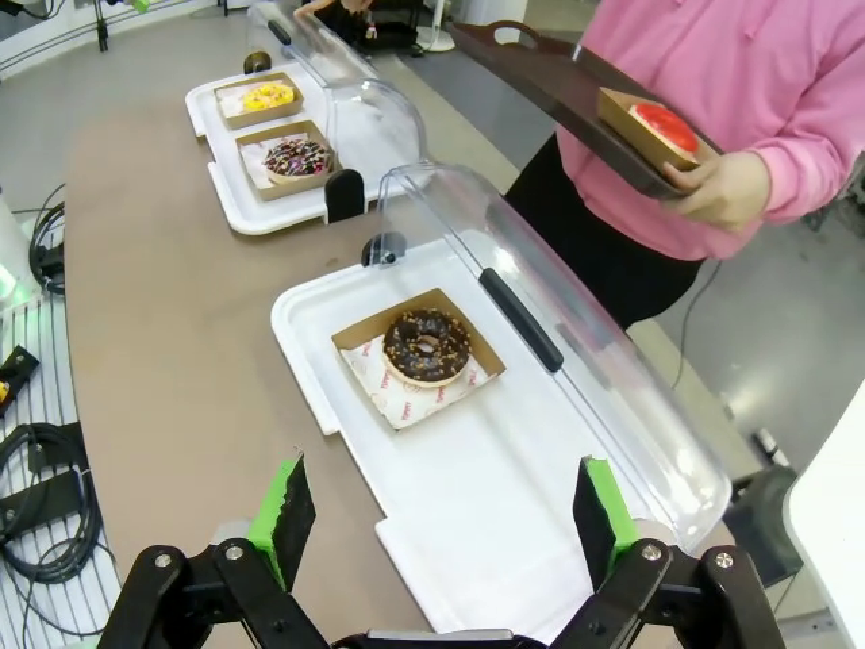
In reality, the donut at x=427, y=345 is 93 millimeters wide.
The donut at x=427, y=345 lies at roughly 527 millimeters from the camera.
